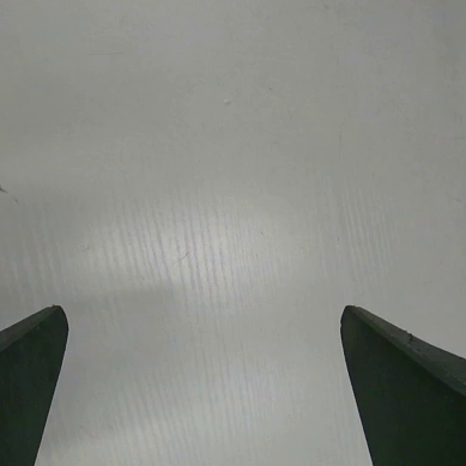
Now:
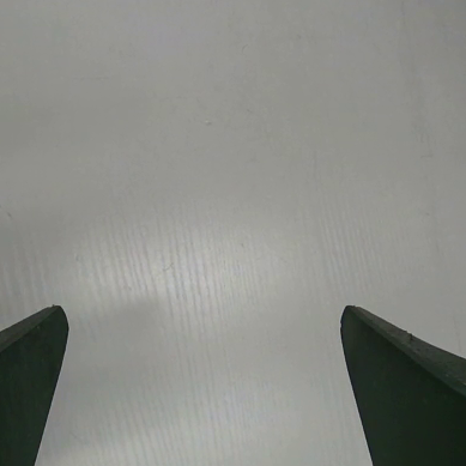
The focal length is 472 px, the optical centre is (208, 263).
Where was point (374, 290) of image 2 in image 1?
[399, 281]
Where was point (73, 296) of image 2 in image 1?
[84, 286]
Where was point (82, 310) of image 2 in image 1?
[92, 301]
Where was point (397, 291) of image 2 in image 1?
[423, 282]
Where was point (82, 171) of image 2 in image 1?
[92, 154]
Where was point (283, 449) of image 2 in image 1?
[299, 444]
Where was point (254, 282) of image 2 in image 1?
[273, 272]
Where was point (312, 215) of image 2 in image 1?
[335, 201]
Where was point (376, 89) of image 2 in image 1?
[408, 64]
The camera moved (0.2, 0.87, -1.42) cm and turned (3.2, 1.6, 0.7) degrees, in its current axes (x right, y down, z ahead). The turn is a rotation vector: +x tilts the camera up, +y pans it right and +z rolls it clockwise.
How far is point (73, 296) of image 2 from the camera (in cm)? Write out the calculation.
Same point in image 1: (84, 286)
Lens distortion: small
Without the rotation = (84, 286) rotated by (-3.2, -1.6, -0.7) degrees = (70, 314)
Disparity in y = 314 - 296 = 18 px
Pixels from centre = 314 - 263 = 51 px
Depth = (focal length * move down - pixels from centre * move ahead) / disparity = (472 * 0.87 - 51 * (-1.42)) / 18 = (410.64 - (-72.42)) / 18 = 483.06 / 18 = 26.8 cm
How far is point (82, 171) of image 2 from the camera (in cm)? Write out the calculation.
Same point in image 1: (92, 154)
Lens distortion: small
Without the rotation = (92, 154) rotated by (-3.2, -1.6, -0.7) degrees = (78, 182)
Disparity in y = 182 - 171 = 11 px
Pixels from centre = 182 - 263 = -81 px
Depth = (focal length * move down - pixels from centre * move ahead) / disparity = (472 * 0.87 - (-81) * (-1.42)) / 11 = (410.64 - 115.02) / 11 = 295.62 / 11 = 26.9 cm
